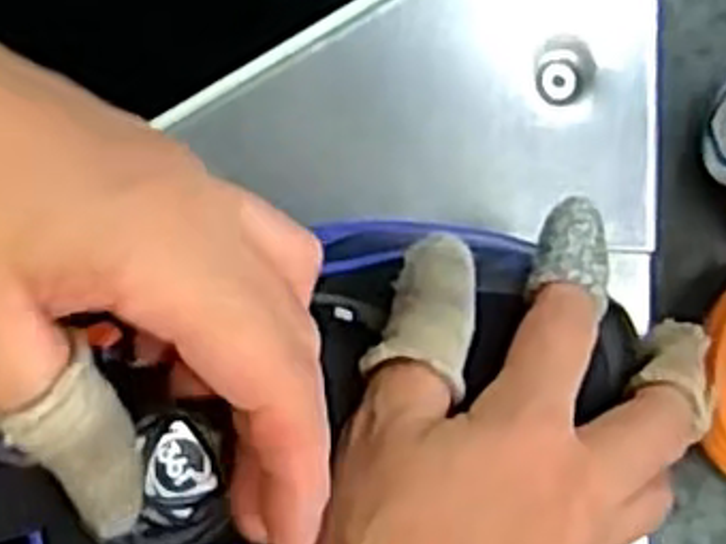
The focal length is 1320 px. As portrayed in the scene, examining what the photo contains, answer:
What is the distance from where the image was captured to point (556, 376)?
33.2 centimetres

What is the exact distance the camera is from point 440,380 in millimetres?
325

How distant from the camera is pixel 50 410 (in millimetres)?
256

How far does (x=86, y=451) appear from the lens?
10.41 inches

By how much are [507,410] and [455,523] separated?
0.037 metres

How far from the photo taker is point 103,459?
0.268m

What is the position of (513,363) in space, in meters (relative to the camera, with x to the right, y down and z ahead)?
(0.038, 0.023, 0.334)

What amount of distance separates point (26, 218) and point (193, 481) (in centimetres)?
7.9

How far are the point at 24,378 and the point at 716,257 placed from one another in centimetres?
27.3

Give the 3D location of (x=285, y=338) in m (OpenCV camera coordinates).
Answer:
(-0.015, 0.013, 0.254)

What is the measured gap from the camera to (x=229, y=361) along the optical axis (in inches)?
10.03

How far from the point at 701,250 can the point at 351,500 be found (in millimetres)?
198

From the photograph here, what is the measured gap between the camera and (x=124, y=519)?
0.911ft

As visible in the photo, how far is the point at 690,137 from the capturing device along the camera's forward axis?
1.493ft

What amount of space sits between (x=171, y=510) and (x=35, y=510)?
3.0cm

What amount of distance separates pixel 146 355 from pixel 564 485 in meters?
0.105

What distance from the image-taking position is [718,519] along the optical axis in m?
0.441

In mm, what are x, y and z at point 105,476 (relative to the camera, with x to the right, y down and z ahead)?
(-53, 43, 269)
